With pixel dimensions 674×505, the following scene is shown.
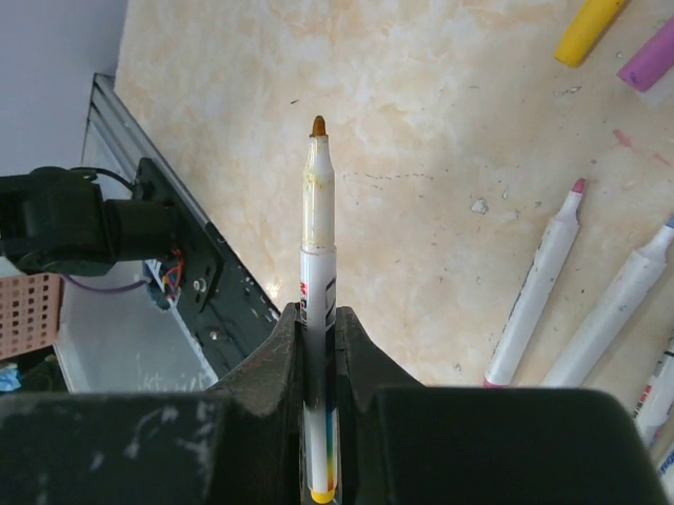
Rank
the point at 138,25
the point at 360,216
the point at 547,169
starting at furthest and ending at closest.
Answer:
the point at 138,25 > the point at 360,216 > the point at 547,169

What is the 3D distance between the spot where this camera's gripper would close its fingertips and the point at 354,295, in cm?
13.2

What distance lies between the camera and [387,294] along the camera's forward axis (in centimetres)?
26.1

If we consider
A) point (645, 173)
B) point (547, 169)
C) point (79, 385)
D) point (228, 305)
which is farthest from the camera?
point (79, 385)

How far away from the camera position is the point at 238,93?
35.4cm

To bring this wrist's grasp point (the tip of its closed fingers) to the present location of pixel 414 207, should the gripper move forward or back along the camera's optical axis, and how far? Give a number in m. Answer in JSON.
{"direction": "forward", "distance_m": 0.093}

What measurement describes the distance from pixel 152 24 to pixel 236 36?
175mm

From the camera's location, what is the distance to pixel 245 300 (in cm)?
36.6

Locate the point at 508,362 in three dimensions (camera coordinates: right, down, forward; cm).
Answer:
(8.5, 5.3, 20.3)

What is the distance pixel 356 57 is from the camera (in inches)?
10.33

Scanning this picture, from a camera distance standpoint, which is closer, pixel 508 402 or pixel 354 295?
pixel 508 402

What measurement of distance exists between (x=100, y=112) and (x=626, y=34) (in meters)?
0.626

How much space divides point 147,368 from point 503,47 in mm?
522

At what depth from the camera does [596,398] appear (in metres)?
0.035

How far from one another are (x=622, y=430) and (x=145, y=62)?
557 millimetres

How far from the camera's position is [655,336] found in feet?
0.548

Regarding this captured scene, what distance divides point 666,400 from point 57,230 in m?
0.401

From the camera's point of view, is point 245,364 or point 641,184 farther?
point 641,184

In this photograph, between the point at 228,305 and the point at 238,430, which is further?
the point at 228,305

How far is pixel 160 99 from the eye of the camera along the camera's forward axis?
454 mm

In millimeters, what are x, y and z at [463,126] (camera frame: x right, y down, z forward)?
(67, -68, 217)

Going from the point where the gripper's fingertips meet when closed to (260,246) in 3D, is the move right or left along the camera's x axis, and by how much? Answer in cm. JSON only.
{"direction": "left", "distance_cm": 6.1}

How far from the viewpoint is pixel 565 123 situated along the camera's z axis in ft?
0.604

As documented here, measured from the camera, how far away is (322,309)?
0.114m

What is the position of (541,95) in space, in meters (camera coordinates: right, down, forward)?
(0.095, -0.075, 0.190)

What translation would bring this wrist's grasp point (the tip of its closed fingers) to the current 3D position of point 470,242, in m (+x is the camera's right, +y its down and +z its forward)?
(0.075, -0.027, 0.071)

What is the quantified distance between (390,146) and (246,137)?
15.1 centimetres
